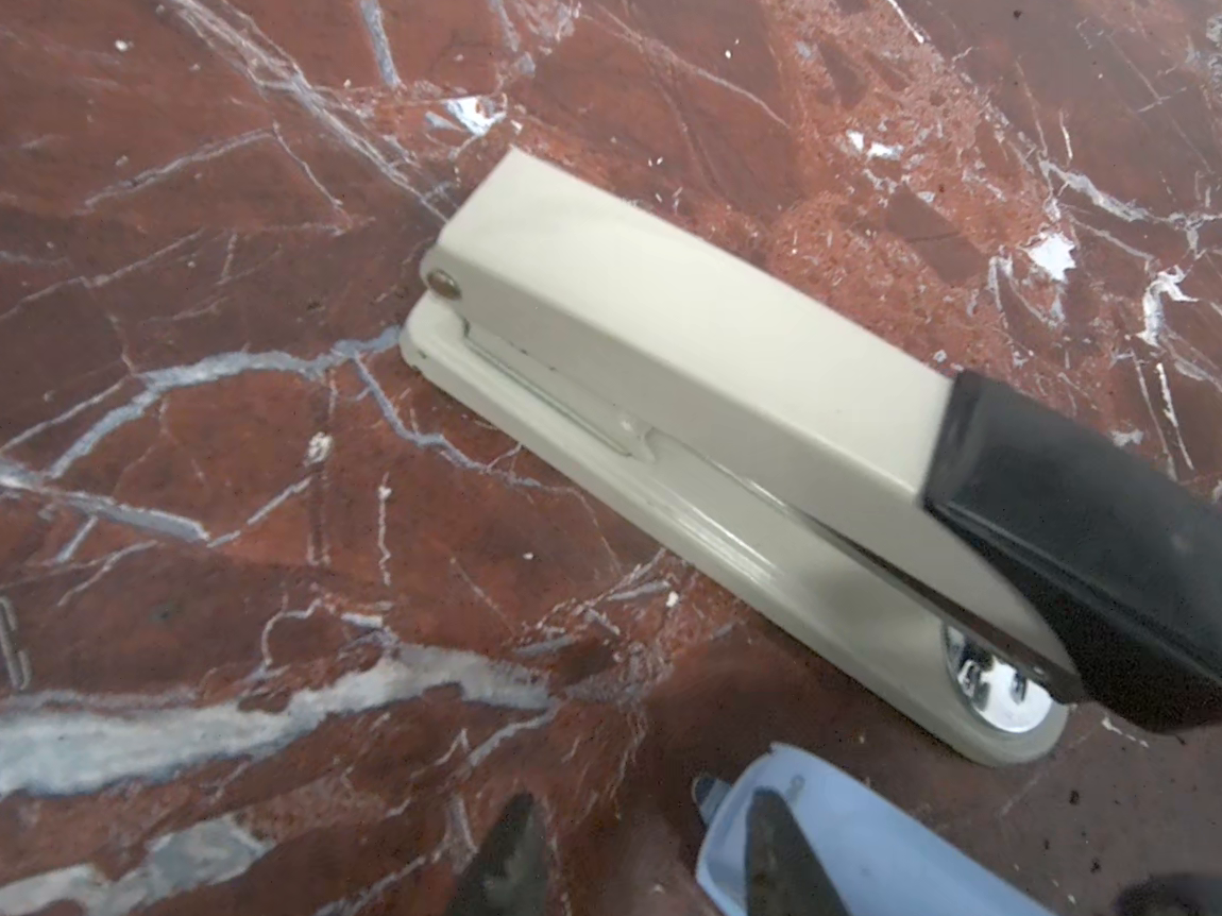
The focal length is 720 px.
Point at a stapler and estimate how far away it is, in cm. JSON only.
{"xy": [942, 531], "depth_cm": 10.3}
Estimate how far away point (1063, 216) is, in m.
0.227
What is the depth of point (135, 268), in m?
0.123
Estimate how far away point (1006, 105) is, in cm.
23.8
